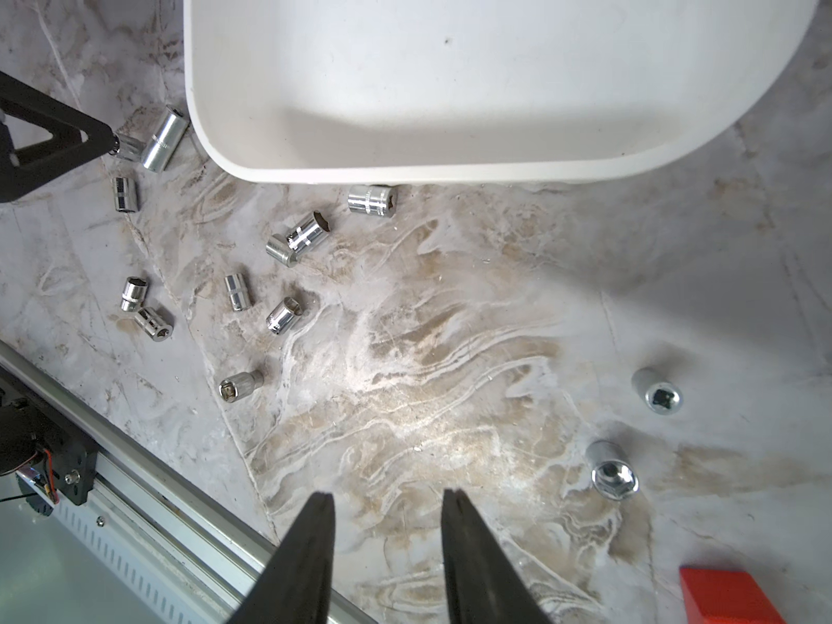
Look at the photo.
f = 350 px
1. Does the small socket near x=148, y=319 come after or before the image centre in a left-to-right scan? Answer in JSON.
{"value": "before"}
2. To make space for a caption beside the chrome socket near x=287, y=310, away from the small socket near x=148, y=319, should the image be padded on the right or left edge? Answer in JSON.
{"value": "right"}
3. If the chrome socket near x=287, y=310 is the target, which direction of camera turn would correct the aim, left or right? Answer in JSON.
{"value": "left"}
